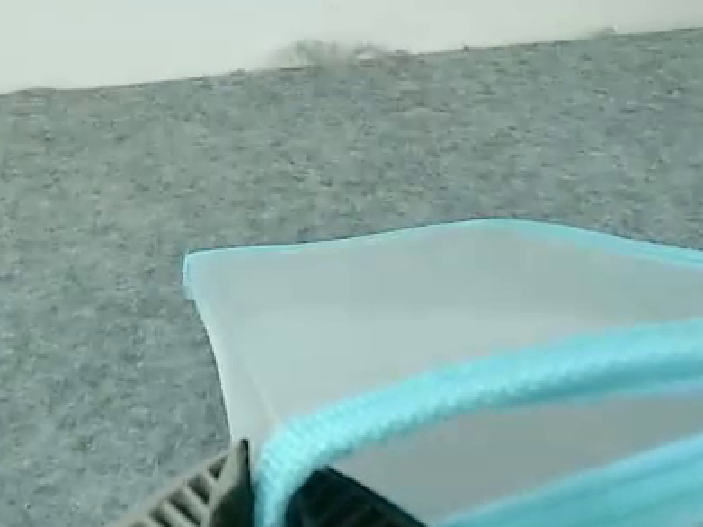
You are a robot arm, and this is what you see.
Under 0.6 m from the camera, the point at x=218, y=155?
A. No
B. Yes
B
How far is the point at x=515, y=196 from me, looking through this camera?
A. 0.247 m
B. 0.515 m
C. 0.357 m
C
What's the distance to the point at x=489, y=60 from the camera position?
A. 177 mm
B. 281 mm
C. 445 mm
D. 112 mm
C
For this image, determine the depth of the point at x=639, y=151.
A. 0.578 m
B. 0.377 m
B
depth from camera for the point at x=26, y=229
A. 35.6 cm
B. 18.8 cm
A
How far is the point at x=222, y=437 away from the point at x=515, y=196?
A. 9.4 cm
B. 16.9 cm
B
